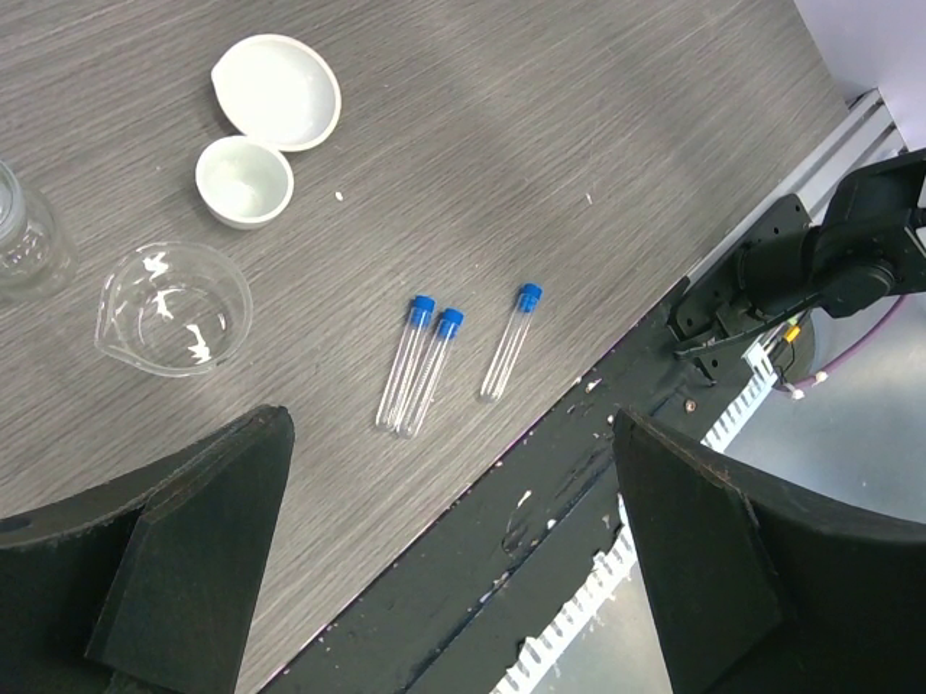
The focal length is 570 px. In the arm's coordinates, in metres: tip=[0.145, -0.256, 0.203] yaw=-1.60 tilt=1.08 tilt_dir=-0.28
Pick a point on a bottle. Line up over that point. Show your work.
Bottle: pixel (36, 249)
Spot straight below the gripper: (313, 427)
Offset right in the image ~ -0.121 m
Offset up in the image ~ 0.067 m
Image right, in the arm's axes = (cos(yaw), sin(yaw)) = (cos(-1.60), sin(-1.60)) = (-0.029, -1.000)
Image up, in the arm's axes = (-sin(yaw), cos(yaw)) = (1.000, -0.029)
Move = offset right * image right + offset up * image up = -0.121 * (-0.029, -1.000) + 0.067 * (1.000, -0.029) = (0.071, 0.119) m
Target = tip + move = (0.145, -0.256) + (0.071, 0.119) = (0.216, -0.137) m
Length of the move = sqrt(0.071**2 + 0.119**2) = 0.139 m
Lined up before the move (within 0.02 m)? 0.139 >= 0.02, so no
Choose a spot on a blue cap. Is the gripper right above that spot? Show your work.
Blue cap: pixel (452, 318)
Spot straight below the gripper: (313, 427)
Offset right in the image ~ 0.079 m
Offset up in the image ~ 0.066 m
Image right, in the arm's axes = (cos(yaw), sin(yaw)) = (cos(-1.60), sin(-1.60)) = (-0.029, -1.000)
Image up, in the arm's axes = (-sin(yaw), cos(yaw)) = (1.000, -0.029)
Move = offset right * image right + offset up * image up = 0.079 * (-0.029, -1.000) + 0.066 * (1.000, -0.029) = (0.064, -0.081) m
Target = tip + move = (0.145, -0.256) + (0.064, -0.081) = (0.209, -0.337) m
Length of the move = sqrt(0.064**2 + (-0.081)**2) = 0.103 m
Lined up (within 0.02 m)? 0.103 >= 0.02, so no
